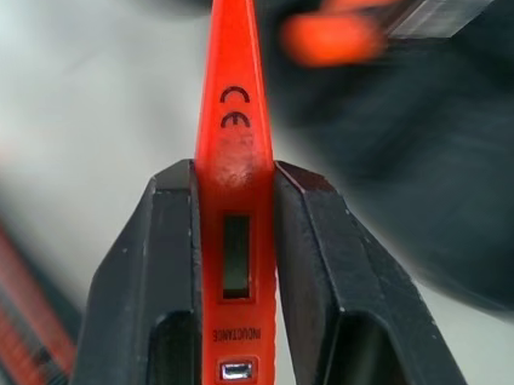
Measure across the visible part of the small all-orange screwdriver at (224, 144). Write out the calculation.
Real size ≈ 1.4 cm
Edges: (196, 145), (270, 143)
Size in pixels = √((270 − 196)² + (145 − 143)²) = 74 px
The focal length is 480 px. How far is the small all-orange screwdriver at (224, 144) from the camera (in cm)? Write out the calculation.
Depth = focal length × real size / size in pixels = 480 × 1.4 / 74 = 9.1 cm
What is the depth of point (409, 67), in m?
0.17
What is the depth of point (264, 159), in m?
0.09
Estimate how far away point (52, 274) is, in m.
0.18
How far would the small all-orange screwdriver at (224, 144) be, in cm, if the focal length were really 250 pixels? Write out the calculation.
Depth = focal length × real size / size in pixels = 250 × 1.4 / 74 = 4.7 cm
